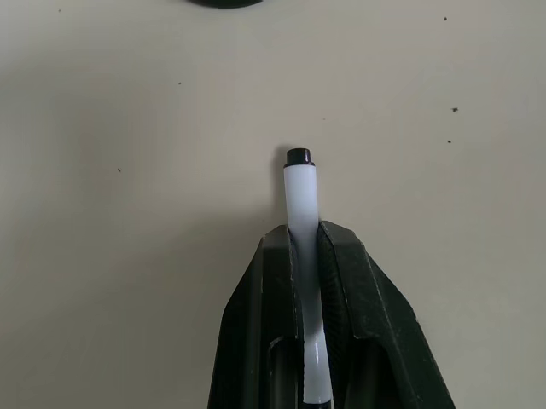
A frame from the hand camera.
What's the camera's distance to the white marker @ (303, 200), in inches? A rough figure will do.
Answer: Measured from the camera, the white marker @ (303, 200) is 4in away.
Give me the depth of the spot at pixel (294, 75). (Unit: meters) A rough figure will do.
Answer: The spot at pixel (294, 75) sits 0.11m from the camera.
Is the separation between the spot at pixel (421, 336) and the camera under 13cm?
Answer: yes
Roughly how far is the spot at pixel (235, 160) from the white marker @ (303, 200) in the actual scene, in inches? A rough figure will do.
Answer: Taking depth into account, the spot at pixel (235, 160) and the white marker @ (303, 200) are 1in apart.
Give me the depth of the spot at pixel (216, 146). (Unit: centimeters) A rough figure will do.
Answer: From the lens, the spot at pixel (216, 146) is about 11cm away.
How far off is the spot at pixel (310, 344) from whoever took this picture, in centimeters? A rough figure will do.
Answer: In camera coordinates, the spot at pixel (310, 344) has a depth of 9cm.
